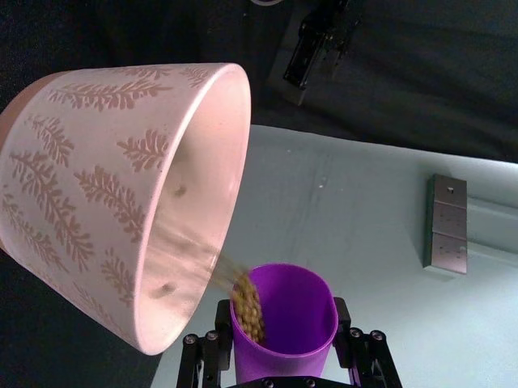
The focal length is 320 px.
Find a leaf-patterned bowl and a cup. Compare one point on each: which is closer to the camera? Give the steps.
Leaf-patterned bowl: at (106, 195), depth ≈ 9.4 cm
Cup: at (285, 310), depth ≈ 16.7 cm
Compare the depths: 9.4 < 16.7
Closer: leaf-patterned bowl
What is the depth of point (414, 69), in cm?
78.1
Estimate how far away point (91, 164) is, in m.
0.098
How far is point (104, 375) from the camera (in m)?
0.307
